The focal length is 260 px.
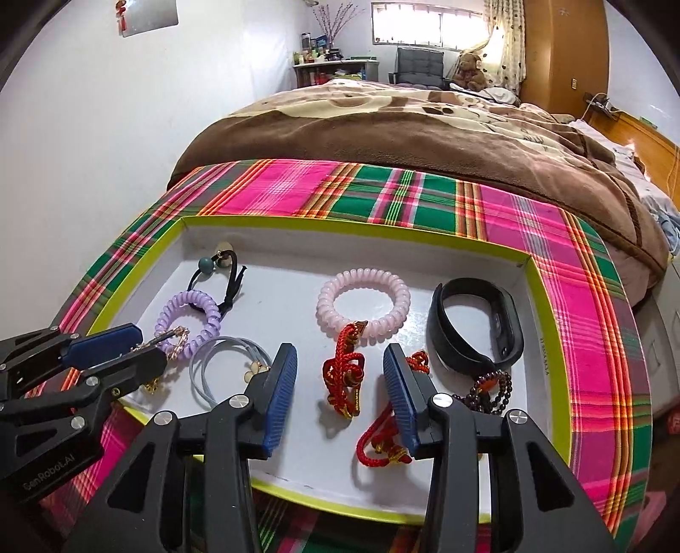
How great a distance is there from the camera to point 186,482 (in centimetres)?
5.2

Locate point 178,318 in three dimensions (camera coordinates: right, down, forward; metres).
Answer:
(-0.115, 0.024, 0.162)

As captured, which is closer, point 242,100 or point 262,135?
point 262,135

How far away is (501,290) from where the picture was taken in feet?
0.455

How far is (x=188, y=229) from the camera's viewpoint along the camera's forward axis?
202mm

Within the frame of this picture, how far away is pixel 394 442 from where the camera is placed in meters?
0.098

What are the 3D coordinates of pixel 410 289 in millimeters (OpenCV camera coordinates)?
(46, 2, 164)

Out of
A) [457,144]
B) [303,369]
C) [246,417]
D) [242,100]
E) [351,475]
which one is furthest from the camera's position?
[242,100]

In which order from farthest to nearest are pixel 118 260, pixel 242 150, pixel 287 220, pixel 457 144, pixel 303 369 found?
pixel 242 150, pixel 457 144, pixel 118 260, pixel 287 220, pixel 303 369

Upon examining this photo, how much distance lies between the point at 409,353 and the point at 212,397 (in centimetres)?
11.1

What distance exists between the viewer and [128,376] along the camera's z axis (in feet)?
0.295

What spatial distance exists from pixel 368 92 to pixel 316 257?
1.214 metres

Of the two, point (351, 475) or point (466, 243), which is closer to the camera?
point (351, 475)

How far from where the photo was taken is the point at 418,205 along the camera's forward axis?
0.760 feet

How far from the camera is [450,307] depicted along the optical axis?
0.153 meters

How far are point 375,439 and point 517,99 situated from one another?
2805mm

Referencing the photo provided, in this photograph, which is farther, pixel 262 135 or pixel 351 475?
pixel 262 135

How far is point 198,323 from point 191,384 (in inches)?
1.75

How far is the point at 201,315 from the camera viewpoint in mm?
162

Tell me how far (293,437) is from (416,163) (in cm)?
57.2

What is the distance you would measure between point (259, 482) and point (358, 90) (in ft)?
4.476

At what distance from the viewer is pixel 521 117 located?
776mm

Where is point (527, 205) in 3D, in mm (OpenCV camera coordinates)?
(218, -92, 233)
